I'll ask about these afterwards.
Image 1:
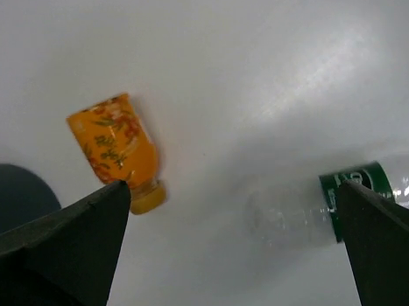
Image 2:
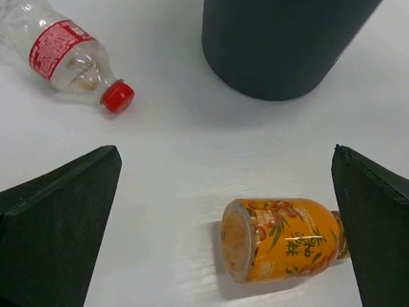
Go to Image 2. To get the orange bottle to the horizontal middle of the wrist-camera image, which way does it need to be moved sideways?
Left.

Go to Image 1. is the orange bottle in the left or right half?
Left.

